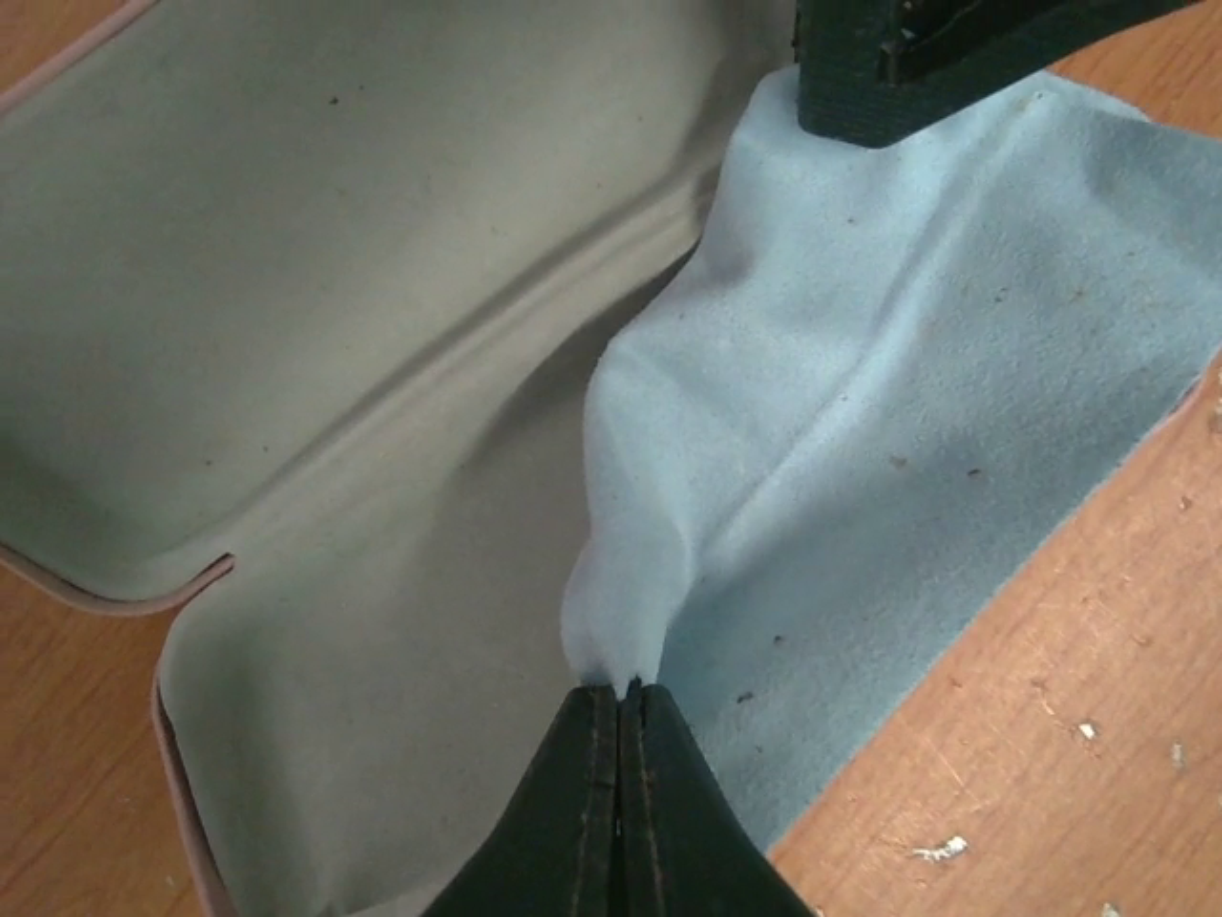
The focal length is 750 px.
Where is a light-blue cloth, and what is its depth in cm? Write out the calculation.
Pixel: (917, 381)
Edges: (704, 232), (1041, 540)
Size in pixels = sqrt((1041 - 704)**2 + (540 - 232)**2) = 457 px
Real size ~ 6.5 cm
Distance from the camera = focal length * real size / size in pixels = 750 * 6.5 / 457 = 10.7 cm
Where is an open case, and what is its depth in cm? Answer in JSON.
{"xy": [344, 287], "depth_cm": 12.5}
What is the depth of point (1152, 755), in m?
0.132
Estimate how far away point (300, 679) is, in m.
0.129
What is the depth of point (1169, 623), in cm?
13.3
